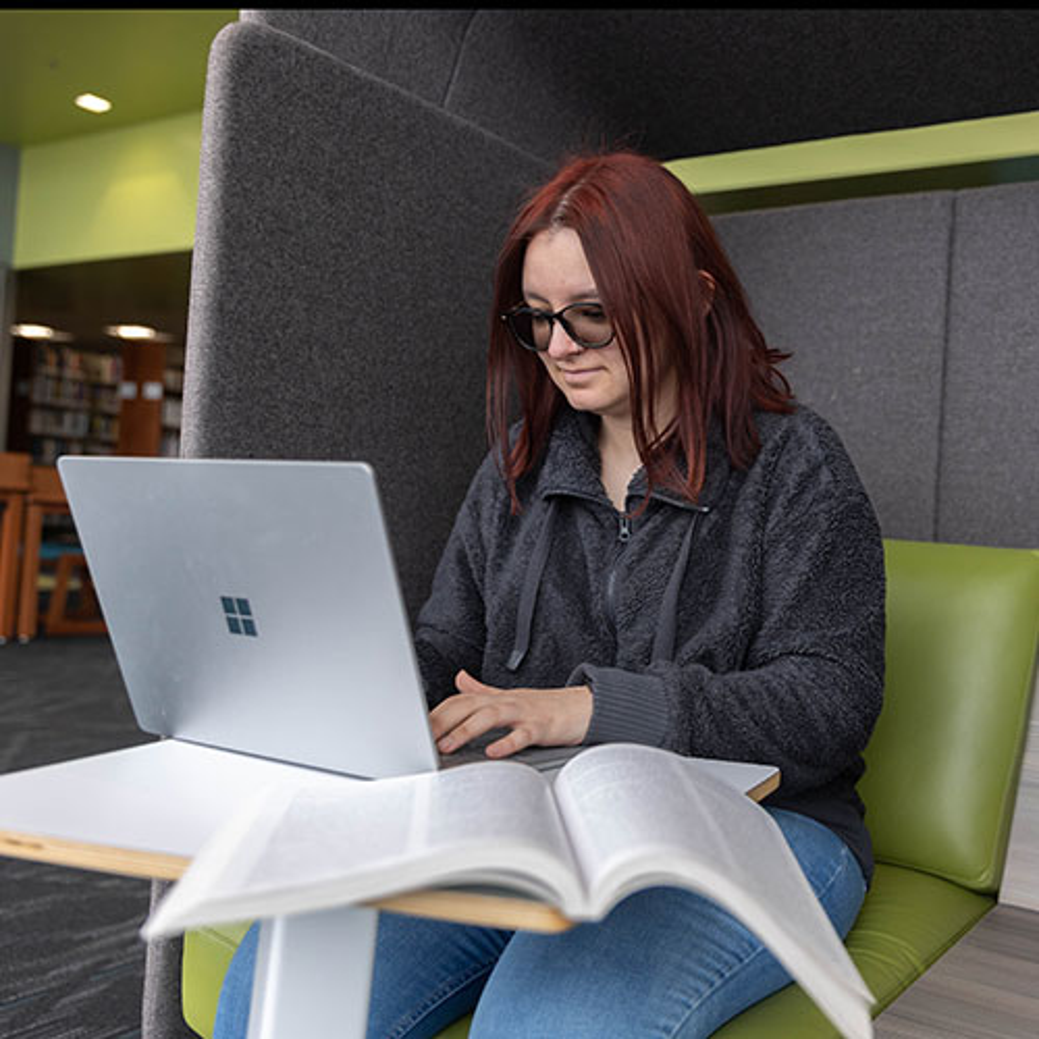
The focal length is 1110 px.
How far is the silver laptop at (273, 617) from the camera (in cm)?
69.2
